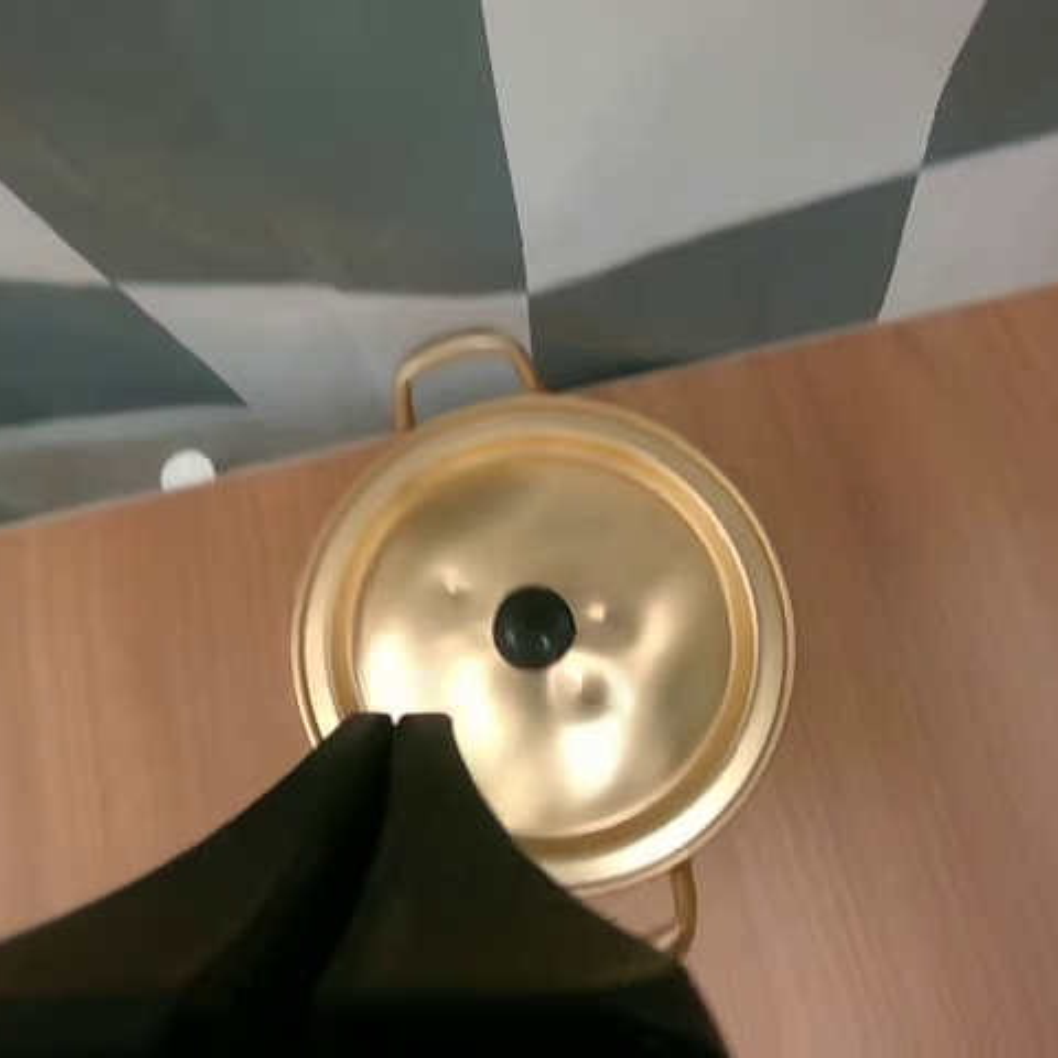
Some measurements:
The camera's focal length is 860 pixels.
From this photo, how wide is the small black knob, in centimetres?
about 2.6 cm
